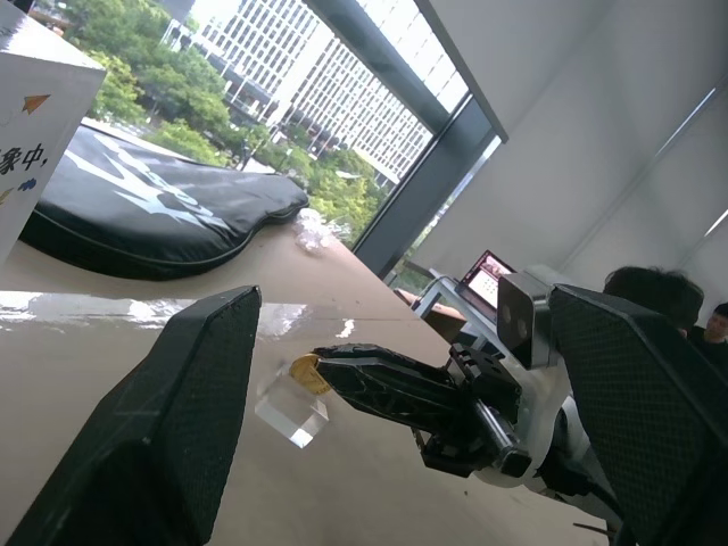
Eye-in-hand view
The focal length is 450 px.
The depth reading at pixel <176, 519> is 62 mm.
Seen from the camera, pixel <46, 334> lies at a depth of 237 mm.
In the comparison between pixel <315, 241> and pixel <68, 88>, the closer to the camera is pixel <68, 88>.
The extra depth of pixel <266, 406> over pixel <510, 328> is 55 mm.
